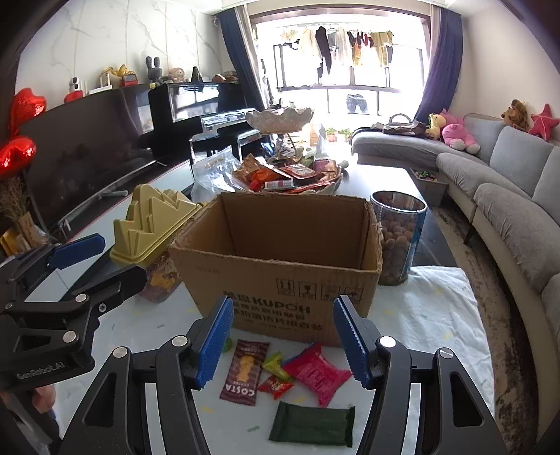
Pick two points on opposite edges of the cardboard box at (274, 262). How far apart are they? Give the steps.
Real span: about 20.3 cm
Edge pixels: (271, 336), (278, 194)
Span in the image = sqrt((278 - 271)^2 + (336 - 194)^2) = 142 px
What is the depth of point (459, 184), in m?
0.991
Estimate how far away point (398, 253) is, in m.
0.305
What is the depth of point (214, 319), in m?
0.092
